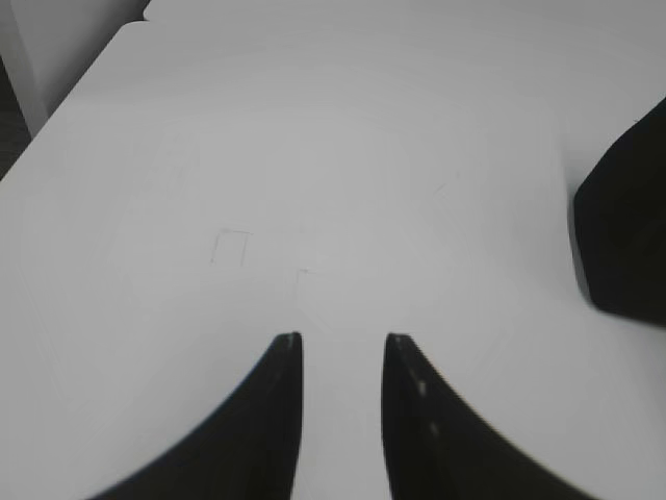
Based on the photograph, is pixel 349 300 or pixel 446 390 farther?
pixel 349 300

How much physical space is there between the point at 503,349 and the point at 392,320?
2.85 inches

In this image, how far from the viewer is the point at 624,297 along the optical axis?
34.0 centimetres

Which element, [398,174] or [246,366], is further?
[398,174]

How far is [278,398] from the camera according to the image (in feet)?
0.287

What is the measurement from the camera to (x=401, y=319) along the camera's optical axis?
0.334m

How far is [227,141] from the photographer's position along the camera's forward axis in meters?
0.436

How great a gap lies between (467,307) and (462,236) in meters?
0.063

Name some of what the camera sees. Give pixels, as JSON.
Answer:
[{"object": "bag", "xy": [623, 245]}]

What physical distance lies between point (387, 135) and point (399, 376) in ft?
1.255

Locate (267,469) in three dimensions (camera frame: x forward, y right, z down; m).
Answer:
(0.071, -0.009, 0.032)

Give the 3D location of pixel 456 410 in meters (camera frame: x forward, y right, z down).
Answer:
(0.085, 0.020, 0.029)

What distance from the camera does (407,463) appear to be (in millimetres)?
89

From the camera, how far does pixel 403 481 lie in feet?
0.306

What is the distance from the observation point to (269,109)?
472 mm

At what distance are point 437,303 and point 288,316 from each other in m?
0.101

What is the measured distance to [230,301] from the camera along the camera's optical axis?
0.331m

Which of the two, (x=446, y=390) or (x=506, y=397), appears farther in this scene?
(x=506, y=397)
